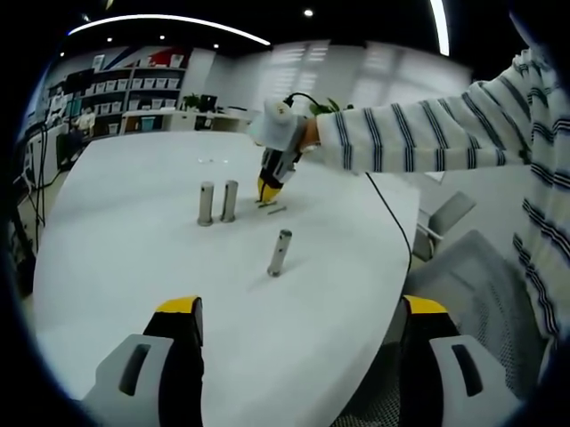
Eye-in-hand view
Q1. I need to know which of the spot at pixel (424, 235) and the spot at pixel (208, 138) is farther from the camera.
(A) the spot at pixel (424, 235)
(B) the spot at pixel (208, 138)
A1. A

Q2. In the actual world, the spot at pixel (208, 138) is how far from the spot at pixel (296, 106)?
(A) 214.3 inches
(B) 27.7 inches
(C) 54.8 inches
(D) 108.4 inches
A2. D

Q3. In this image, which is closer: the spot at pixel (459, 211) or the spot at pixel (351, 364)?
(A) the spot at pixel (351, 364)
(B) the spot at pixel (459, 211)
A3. A

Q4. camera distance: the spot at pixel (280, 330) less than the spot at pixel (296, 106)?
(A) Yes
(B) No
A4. A

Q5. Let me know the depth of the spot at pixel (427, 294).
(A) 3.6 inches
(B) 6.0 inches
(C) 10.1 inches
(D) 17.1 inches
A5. C

